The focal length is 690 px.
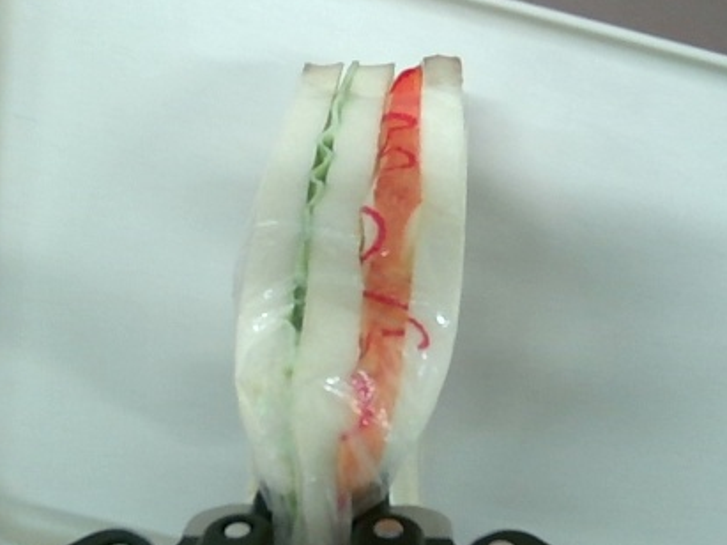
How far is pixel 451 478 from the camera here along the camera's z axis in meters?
0.286

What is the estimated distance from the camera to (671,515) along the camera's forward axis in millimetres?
281

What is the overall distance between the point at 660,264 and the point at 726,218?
28 mm

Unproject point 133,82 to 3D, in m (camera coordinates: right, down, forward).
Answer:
(-0.083, -0.069, 0.249)

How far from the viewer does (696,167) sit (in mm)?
239

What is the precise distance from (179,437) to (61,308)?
0.071 m

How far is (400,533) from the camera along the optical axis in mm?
117

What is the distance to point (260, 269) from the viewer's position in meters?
0.136

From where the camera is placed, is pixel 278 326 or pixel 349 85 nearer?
pixel 278 326

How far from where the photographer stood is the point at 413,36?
0.235m

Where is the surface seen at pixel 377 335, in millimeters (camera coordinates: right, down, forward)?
(3, 12, 129)

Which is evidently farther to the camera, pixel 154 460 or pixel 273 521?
pixel 154 460

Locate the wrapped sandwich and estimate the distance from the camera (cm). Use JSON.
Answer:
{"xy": [356, 301], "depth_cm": 13.1}

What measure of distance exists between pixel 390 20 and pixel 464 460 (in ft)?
0.572

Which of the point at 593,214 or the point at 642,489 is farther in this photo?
the point at 642,489

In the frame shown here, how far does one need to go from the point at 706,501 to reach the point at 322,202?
0.758 feet

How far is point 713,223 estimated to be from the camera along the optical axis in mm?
245

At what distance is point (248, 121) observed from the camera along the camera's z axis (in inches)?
9.82
